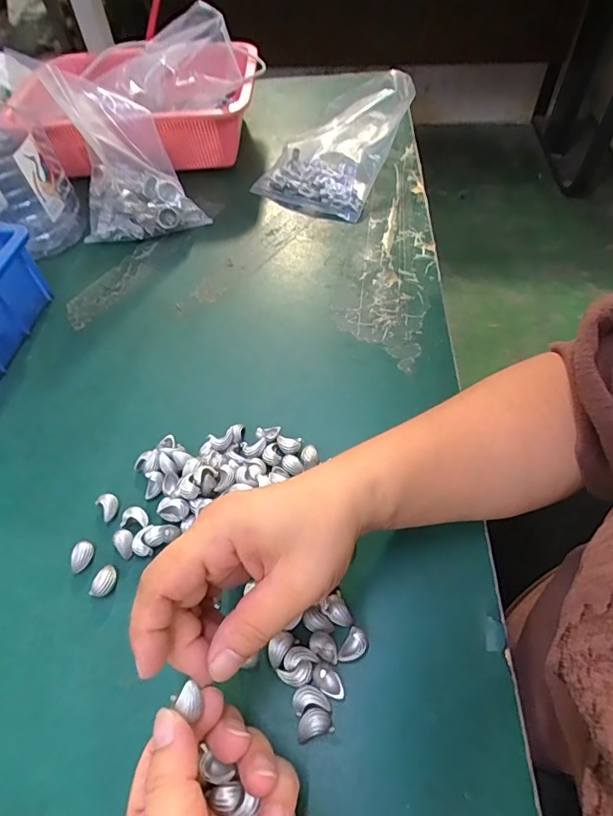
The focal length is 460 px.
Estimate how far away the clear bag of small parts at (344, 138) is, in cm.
55.4
